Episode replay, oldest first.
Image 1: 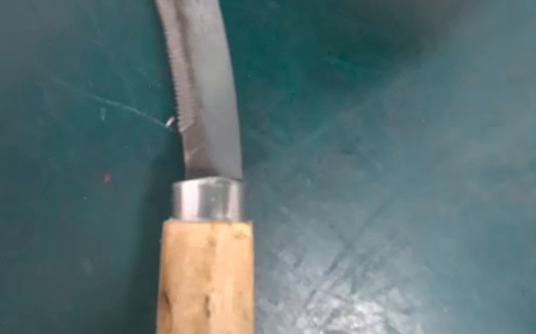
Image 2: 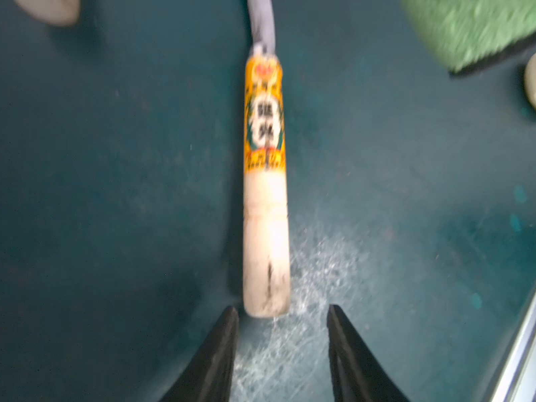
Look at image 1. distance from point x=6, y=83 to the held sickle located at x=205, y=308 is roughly 7.1 cm
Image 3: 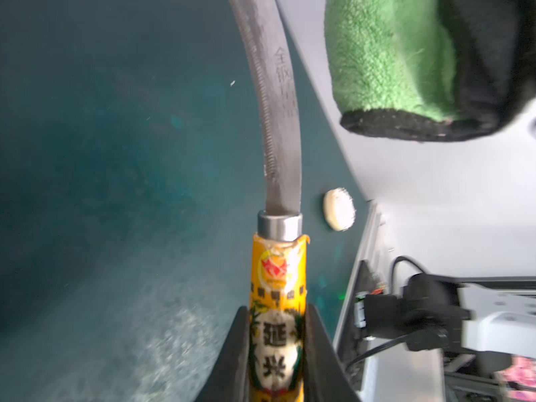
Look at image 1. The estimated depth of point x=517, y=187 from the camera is 11.5 cm.
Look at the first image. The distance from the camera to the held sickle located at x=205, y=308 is 7.0 cm.
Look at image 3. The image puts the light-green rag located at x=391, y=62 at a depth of 10.4 cm.
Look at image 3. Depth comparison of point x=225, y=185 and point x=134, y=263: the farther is point x=225, y=185.
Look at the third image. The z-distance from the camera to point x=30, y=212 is 13.4 cm.
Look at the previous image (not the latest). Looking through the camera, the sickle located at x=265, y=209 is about 10.8 cm away.
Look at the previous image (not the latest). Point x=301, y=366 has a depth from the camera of 12.7 cm.
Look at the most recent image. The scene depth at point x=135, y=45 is 20.6 cm.
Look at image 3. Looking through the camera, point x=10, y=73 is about 14.1 cm away.
